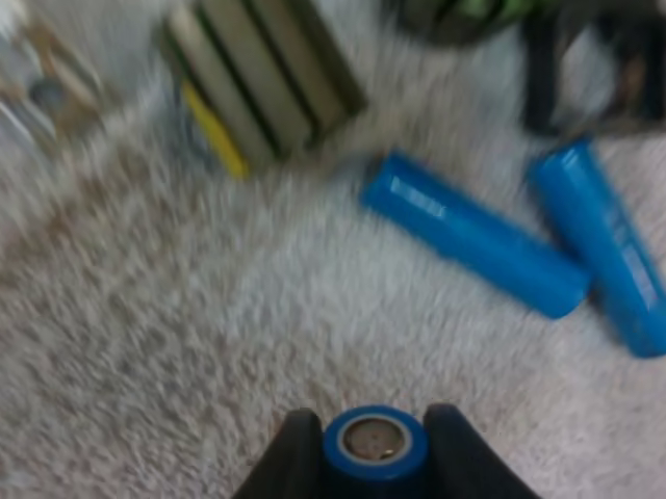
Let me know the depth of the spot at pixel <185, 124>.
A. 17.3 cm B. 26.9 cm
A. 17.3 cm
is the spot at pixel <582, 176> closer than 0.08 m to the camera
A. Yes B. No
B. No
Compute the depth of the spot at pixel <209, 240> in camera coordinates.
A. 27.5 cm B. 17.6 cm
B. 17.6 cm
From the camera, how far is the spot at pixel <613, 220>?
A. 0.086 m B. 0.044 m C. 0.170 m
C. 0.170 m
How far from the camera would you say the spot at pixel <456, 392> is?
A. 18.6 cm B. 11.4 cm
A. 18.6 cm
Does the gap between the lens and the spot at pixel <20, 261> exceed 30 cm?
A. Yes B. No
B. No
